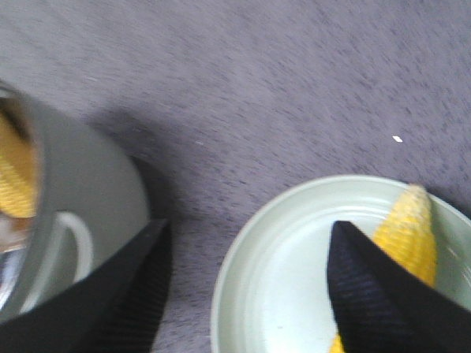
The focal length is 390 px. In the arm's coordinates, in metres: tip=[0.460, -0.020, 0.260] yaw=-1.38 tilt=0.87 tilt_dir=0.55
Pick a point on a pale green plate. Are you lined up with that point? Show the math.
Pale green plate: at (271, 303)
Spot straight below the gripper: (348, 296)
Error right in the image ≈ -0.056 m
Error up in the image ≈ -0.004 m
Image right, in the arm's axes = (cos(yaw), sin(yaw)) = (cos(-1.38), sin(-1.38)) = (0.190, -0.982)
Image up, in the arm's axes = (-sin(yaw), cos(yaw)) = (0.982, 0.190)
Move = error right × image right + error up × image up = -0.056 × (0.190, -0.982) + (-0.004) × (0.982, 0.190) = (-0.015, 0.054) m
Target = tip + move = (0.460, -0.020) + (-0.015, 0.054) = (0.445, 0.034) m
Length of the move = √((-0.015)² + 0.054²) = 0.056 m
Lined up (within 0.02 m)? 0.056 ≥ 0.02, so no
